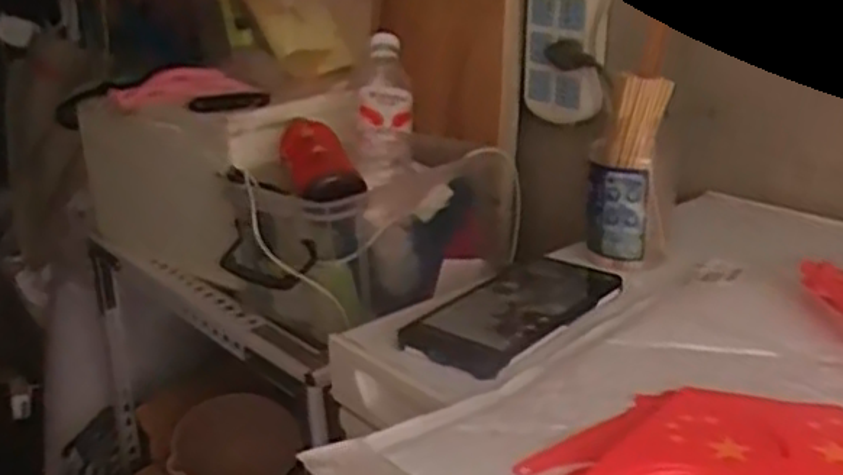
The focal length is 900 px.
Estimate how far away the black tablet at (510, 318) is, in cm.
61.4
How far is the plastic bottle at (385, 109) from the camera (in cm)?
94.2
